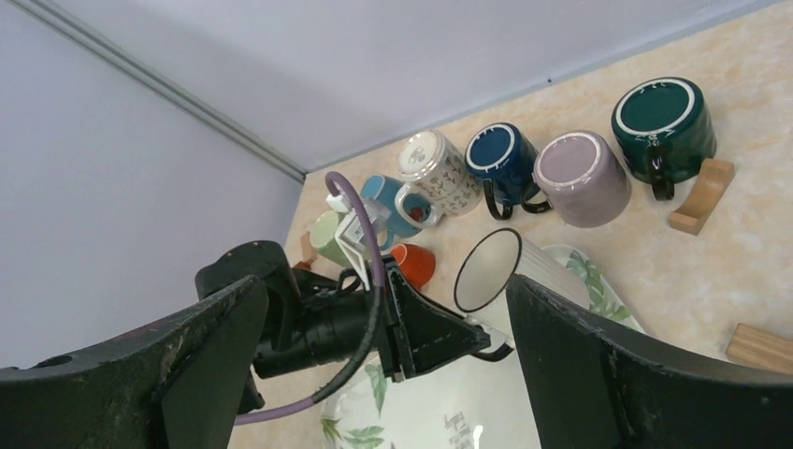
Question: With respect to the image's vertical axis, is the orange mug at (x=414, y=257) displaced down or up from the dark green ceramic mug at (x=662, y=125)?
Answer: Down

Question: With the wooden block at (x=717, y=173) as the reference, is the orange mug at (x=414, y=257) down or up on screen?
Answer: Down

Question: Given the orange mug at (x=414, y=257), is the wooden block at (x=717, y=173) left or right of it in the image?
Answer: Right

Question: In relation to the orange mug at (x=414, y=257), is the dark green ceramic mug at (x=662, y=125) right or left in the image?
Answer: Right

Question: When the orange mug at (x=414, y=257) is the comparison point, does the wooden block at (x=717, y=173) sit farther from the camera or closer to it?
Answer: Closer

